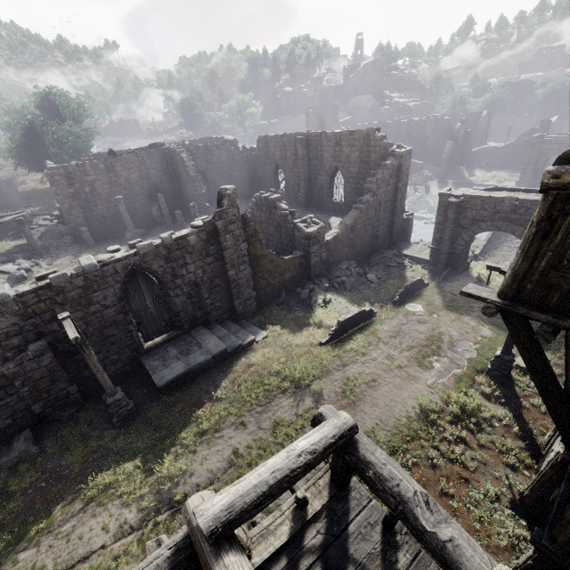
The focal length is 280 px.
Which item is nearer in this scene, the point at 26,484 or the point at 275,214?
the point at 26,484

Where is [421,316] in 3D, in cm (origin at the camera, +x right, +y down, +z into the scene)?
(720, 166, 1501)

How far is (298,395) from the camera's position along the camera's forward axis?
10898mm

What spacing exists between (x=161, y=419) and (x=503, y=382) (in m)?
13.3

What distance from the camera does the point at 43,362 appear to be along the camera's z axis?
10.1m

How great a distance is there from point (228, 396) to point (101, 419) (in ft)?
16.0

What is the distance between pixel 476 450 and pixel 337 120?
188 ft

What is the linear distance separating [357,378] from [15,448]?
41.5ft

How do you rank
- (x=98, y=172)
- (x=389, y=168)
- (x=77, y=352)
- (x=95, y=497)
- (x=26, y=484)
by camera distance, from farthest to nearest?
(x=98, y=172) → (x=389, y=168) → (x=77, y=352) → (x=26, y=484) → (x=95, y=497)

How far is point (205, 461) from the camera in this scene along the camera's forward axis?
9047 mm

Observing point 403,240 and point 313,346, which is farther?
point 403,240

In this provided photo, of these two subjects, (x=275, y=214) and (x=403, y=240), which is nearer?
(x=275, y=214)

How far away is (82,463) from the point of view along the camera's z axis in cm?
952

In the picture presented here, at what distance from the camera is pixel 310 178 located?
93.0 feet

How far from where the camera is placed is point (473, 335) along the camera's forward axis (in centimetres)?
1359

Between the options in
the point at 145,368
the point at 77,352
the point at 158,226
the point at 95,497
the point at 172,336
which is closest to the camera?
the point at 95,497

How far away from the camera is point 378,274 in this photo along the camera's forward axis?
19.6 metres

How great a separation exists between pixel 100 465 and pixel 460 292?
12105mm

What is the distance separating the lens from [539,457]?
8688 millimetres

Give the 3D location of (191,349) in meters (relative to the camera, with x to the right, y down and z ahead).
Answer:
(-4.29, 2.95, 13.00)

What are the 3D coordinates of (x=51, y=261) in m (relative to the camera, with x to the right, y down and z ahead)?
(-17.41, -1.76, 21.22)

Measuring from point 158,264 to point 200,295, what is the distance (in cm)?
262

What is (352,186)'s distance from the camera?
81.8 ft
